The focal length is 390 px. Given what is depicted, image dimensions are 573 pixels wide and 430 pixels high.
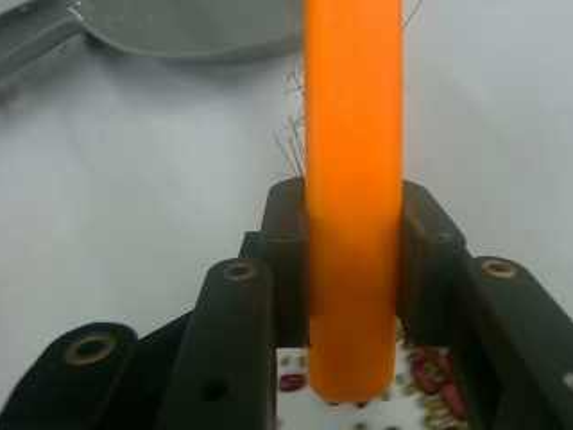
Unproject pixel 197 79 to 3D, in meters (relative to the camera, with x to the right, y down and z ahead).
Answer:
(-0.053, -0.082, 0.239)

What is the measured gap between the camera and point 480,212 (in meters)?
0.191

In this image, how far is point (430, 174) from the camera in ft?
0.659

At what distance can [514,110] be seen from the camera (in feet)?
0.669

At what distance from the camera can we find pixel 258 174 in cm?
21.6

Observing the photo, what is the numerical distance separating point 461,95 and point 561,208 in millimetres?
80

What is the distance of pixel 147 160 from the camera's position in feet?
0.750

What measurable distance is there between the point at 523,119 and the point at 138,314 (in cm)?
22.8

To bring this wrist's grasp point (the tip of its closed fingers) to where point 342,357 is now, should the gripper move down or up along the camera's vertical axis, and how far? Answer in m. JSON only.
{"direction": "down", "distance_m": 0.023}

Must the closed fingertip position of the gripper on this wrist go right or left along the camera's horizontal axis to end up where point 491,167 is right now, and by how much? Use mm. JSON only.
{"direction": "right", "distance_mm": 91}

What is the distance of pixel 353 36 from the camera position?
7.2 centimetres

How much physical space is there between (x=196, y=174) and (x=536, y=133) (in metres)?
0.187

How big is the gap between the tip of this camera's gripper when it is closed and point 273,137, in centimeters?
12.3

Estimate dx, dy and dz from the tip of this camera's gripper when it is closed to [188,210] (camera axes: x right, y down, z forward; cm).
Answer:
(-7.0, -0.9, 10.5)

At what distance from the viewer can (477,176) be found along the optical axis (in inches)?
7.76

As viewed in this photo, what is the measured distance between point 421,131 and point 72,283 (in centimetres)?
20.4

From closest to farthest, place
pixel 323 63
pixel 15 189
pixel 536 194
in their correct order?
pixel 323 63 < pixel 536 194 < pixel 15 189

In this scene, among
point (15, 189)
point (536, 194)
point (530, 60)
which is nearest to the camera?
point (536, 194)

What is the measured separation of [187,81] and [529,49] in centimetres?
20.2

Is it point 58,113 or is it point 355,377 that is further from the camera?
point 58,113

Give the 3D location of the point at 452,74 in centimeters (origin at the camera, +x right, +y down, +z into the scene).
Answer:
(9.5, -8.1, 21.6)

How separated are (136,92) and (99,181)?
0.195 feet

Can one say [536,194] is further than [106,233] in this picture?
No

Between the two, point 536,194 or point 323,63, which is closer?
point 323,63

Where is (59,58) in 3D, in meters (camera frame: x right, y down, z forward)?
(-0.144, -0.100, 0.259)

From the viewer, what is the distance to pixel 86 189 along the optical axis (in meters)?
0.229

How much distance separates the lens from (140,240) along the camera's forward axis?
0.215 m
